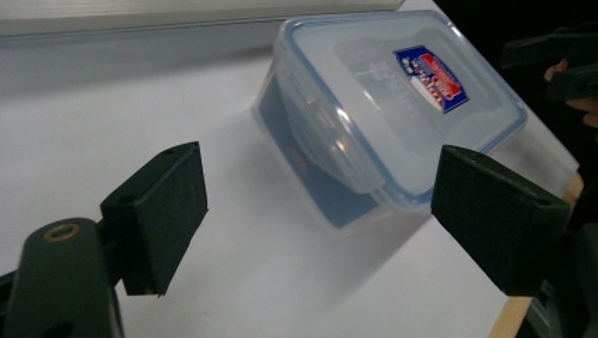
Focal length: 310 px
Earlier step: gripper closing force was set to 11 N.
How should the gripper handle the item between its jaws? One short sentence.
Grip it gently by its sides so the thin plastic doesn't flex or pop open.
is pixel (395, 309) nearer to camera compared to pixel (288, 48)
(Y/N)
N.
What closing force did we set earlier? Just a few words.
11 N
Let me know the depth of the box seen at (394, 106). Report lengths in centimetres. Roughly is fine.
17 cm.
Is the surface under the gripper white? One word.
Yes
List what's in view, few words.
clear plastic container with lid, white tabletop, black gripper fingers
